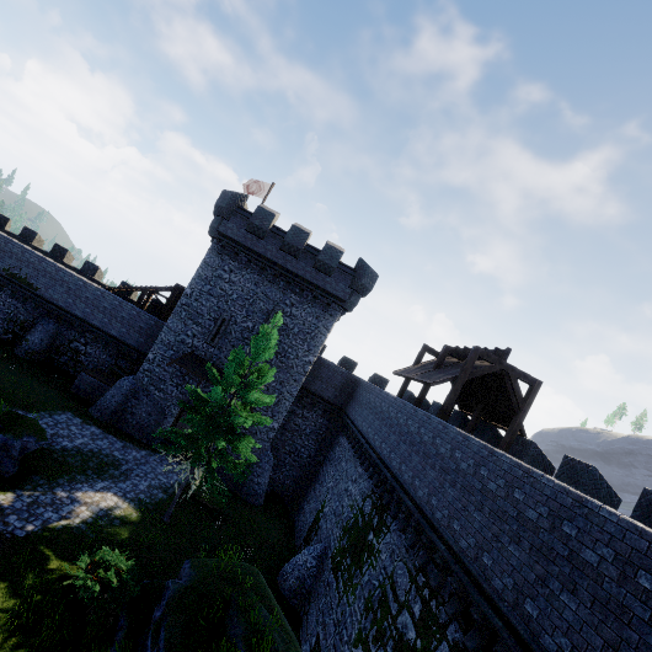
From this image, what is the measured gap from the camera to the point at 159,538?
52.9 feet

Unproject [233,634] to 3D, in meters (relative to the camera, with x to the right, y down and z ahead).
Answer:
(-2.41, 7.91, 10.12)

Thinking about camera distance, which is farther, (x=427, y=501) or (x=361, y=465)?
(x=361, y=465)

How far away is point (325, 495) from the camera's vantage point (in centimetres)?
2367

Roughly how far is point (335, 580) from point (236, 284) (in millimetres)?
17482

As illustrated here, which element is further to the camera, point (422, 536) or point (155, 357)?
point (155, 357)

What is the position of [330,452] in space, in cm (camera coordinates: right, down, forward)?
(23, 886, 2796)

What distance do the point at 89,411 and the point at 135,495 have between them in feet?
28.7

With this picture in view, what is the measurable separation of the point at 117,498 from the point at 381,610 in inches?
485

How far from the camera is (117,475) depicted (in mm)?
19367

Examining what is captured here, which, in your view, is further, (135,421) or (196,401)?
(135,421)

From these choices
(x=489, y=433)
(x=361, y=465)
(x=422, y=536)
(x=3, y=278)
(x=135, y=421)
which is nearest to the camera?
(x=422, y=536)

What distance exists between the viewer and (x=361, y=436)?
21858 millimetres

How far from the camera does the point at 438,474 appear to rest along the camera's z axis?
39.7 ft

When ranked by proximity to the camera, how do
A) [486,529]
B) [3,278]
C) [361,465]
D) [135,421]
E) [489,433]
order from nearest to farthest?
1. [486,529]
2. [489,433]
3. [361,465]
4. [135,421]
5. [3,278]

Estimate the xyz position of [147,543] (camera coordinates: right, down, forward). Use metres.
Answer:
(-7.27, 8.79, 15.65)

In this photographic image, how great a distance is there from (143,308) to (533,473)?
96.5 ft

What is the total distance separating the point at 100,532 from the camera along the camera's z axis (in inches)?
580

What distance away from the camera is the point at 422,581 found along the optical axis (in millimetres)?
11046

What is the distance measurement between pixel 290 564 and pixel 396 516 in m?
7.91

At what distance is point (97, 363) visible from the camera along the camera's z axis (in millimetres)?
28312

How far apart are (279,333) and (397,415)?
10965 millimetres

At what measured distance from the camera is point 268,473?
25912mm
